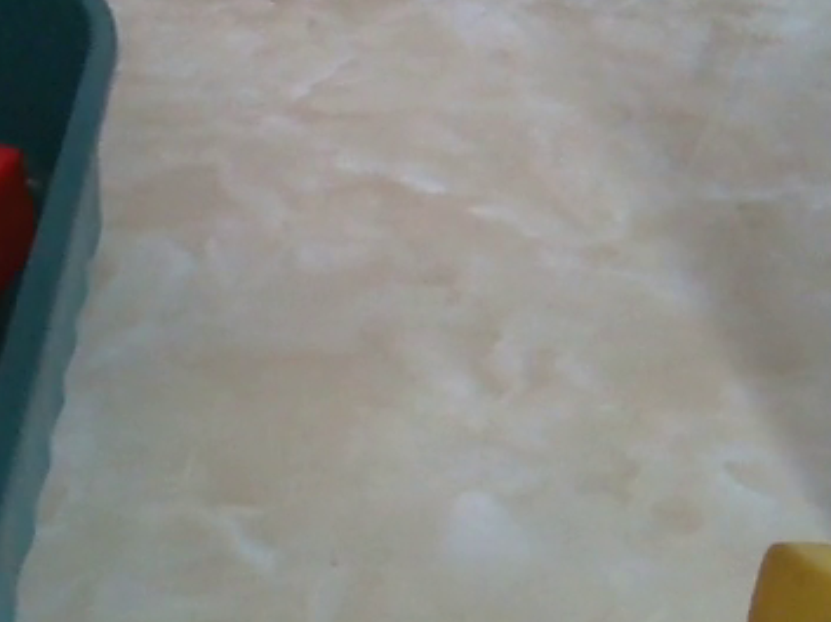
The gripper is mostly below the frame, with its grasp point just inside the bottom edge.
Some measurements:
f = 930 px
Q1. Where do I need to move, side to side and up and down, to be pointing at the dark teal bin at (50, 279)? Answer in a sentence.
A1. The move is 0.040 metres to the left and 0.002 metres up.

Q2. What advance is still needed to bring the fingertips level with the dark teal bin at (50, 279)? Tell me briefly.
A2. Estimated 0.063 metres.

